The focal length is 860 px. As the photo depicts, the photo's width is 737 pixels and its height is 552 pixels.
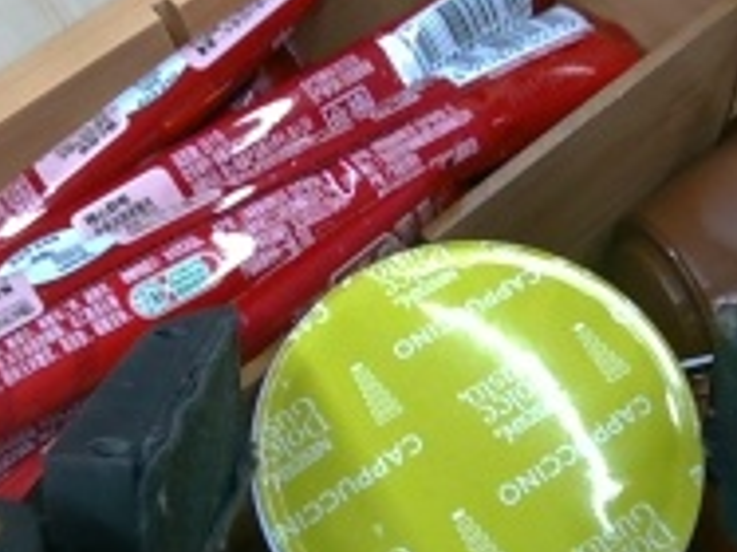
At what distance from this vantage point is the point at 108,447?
0.220 feet

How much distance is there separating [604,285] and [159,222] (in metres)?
0.07

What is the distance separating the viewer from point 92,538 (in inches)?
2.58

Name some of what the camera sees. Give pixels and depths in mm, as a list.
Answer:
- thin wooden divider (593,132): 126 mm

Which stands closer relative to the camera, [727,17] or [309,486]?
[309,486]

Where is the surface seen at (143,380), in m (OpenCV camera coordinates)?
(-0.020, 0.010, 0.078)

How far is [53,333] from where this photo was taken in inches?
4.47

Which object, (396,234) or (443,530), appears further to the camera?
(396,234)

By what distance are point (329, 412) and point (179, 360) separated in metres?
0.02

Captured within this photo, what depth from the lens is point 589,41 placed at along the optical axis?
5.96 inches

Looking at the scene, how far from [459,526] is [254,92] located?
0.317 feet

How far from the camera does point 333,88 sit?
0.15 meters

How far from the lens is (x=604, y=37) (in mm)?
153

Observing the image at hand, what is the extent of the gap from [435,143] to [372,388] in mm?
57

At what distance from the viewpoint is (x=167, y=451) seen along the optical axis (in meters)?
0.07

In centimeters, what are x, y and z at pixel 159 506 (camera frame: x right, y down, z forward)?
(-1.7, 1.8, 6.8)

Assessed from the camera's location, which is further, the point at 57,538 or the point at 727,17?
the point at 727,17

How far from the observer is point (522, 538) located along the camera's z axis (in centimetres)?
8.3
